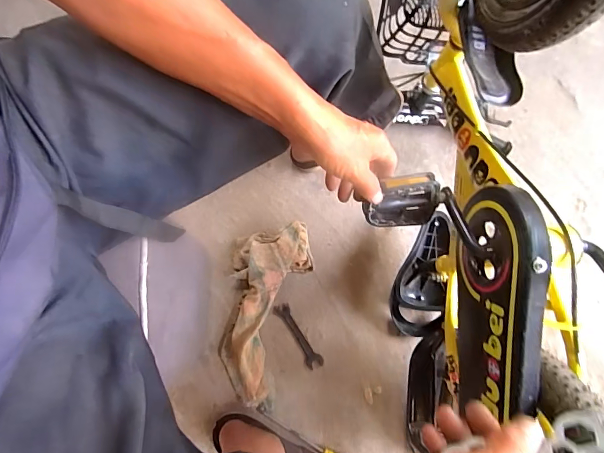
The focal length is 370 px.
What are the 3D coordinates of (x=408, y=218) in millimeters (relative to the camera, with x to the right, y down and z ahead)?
(127, -9, 444)

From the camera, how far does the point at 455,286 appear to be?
1.841ft

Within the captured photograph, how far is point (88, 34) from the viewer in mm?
333

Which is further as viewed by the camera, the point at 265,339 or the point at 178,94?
the point at 265,339

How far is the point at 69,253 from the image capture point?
0.36 m

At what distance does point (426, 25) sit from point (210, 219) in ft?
1.76

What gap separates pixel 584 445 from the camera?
0.773 feet

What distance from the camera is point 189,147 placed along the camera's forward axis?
16.13 inches

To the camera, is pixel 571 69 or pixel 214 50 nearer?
pixel 214 50

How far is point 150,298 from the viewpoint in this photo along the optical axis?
46.1cm

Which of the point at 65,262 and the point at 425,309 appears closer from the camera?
the point at 65,262

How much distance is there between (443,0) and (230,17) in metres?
0.31

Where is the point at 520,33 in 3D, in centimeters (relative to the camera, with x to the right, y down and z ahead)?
(20.9, -18.5, 35.4)

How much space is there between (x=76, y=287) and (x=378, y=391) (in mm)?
581

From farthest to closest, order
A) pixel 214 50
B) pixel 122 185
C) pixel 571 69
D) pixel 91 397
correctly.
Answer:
1. pixel 571 69
2. pixel 122 185
3. pixel 91 397
4. pixel 214 50

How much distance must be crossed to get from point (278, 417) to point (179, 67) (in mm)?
654

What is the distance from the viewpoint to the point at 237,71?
299 millimetres

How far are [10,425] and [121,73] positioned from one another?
0.31 metres

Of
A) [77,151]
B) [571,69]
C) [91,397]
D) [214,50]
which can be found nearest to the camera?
[214,50]

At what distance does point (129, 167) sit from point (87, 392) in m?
0.22

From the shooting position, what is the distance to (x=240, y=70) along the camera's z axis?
0.976 feet

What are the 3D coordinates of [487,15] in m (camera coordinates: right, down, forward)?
(0.208, -0.237, 0.416)

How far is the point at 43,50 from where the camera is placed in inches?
12.61
